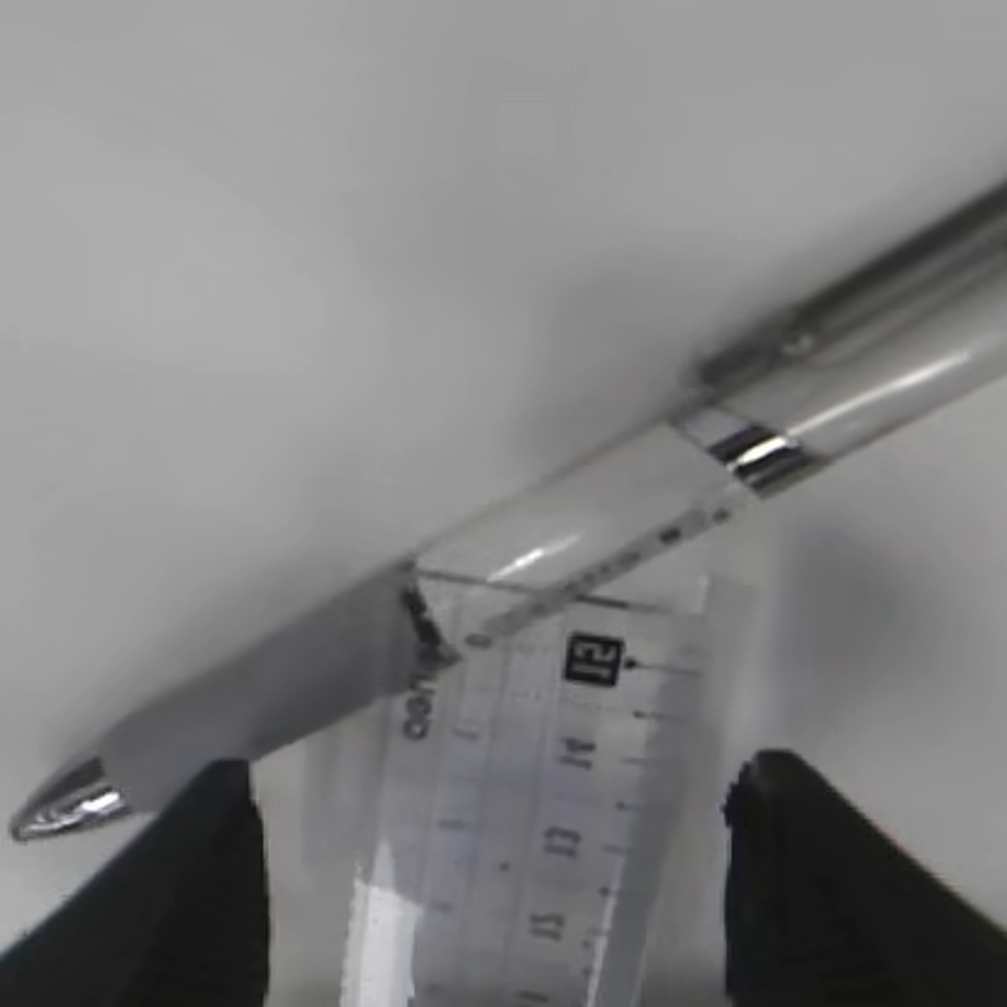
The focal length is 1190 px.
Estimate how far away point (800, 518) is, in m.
0.125
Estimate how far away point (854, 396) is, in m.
0.117
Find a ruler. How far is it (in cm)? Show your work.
Position in the image: (530, 766)
Opposite edges: (363, 866), (655, 889)
Apparent size = sqrt((655 - 363)^2 + (889 - 866)^2) = 293 px
Real size ≈ 3.0 cm
Depth = focal length * real size / apparent size = 1190 * 3.0 / 293 = 12.2 cm
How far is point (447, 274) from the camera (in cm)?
12.2
